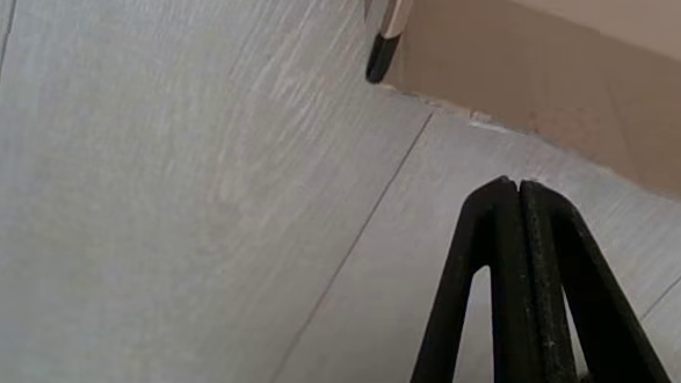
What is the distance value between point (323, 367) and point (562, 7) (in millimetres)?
286

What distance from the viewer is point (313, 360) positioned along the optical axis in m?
0.503

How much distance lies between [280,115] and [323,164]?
0.116ft

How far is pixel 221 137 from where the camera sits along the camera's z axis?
40.3 cm

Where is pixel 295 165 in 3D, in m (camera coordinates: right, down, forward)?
(-0.023, -0.013, 0.410)

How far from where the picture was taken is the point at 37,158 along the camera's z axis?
42.2 cm

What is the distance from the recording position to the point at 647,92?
0.317m

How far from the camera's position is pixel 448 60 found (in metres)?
0.278

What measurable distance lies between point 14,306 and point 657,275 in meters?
0.395

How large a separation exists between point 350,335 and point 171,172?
6.14 inches

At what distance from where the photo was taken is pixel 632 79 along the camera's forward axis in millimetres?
319

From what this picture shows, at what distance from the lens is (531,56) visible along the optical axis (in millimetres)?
305

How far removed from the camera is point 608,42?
1.114 ft

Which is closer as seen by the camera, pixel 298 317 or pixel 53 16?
pixel 53 16

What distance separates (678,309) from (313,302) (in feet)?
0.760

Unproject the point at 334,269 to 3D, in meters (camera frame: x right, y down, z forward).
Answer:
(-0.002, 0.047, 0.455)

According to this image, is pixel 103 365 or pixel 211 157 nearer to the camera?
pixel 211 157

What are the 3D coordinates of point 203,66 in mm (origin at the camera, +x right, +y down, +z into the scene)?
(-64, -59, 380)

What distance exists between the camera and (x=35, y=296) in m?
0.485

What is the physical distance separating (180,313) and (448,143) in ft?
0.678
